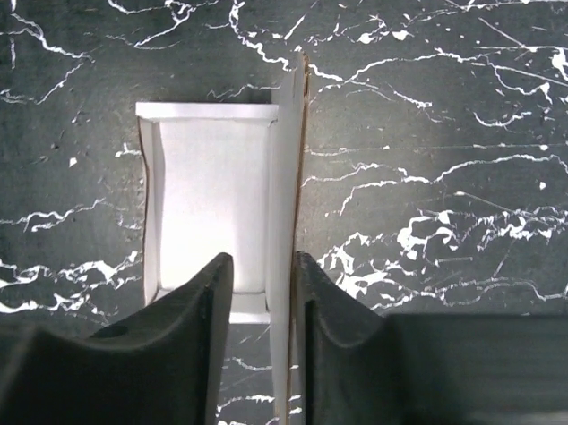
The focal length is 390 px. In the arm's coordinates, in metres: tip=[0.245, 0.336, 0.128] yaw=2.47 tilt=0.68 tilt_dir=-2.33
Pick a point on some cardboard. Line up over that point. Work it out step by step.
Cardboard: at (221, 149)
Where the gripper would land: (255, 208)
Gap right in the image ≈ -0.020 m
Gap up in the image ≈ 0.038 m
Image right, in the arm's axes = (cos(yaw), sin(yaw)) = (cos(2.47), sin(2.47)) = (-0.783, 0.622)
Image up, in the arm's axes = (-sin(yaw), cos(yaw)) = (-0.622, -0.783)
Move = gap right × image right + gap up × image up = -0.020 × (-0.783, 0.622) + 0.038 × (-0.622, -0.783) = (-0.008, -0.042) m
Goal = tip + move = (0.245, 0.336) + (-0.008, -0.042) = (0.237, 0.294) m
Length of the move = √((-0.008)² + (-0.042)²) = 0.043 m
Already lined up (within 0.02 m)? 0.043 ≥ 0.02, so no
